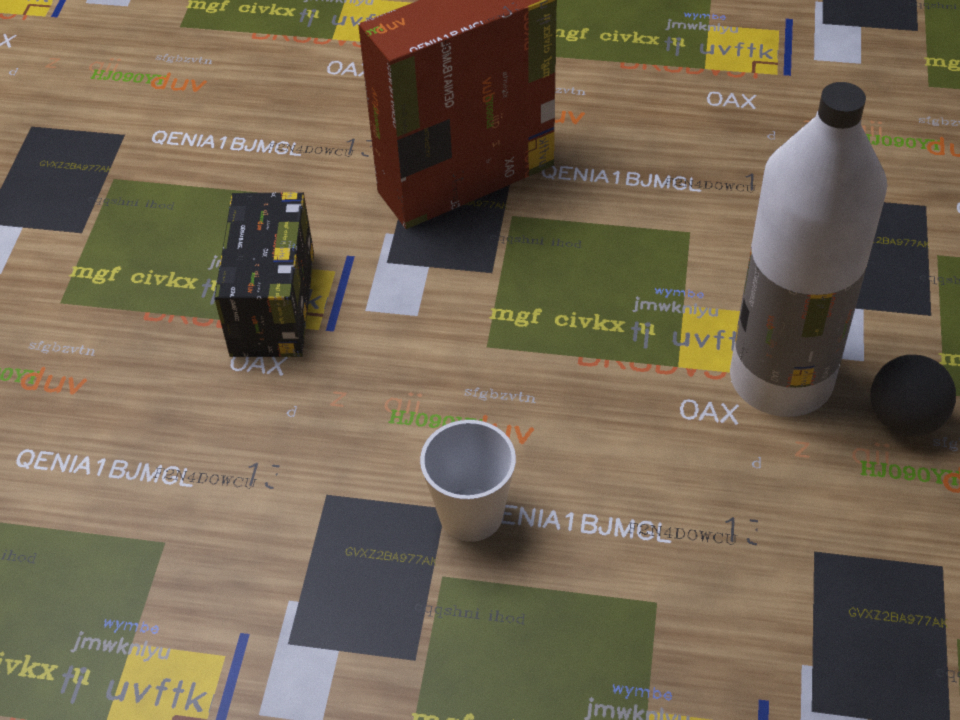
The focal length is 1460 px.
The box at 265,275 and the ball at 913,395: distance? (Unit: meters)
0.534 m
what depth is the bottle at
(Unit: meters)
1.067 m
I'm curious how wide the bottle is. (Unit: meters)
0.086 m
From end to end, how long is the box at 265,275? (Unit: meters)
0.145 m
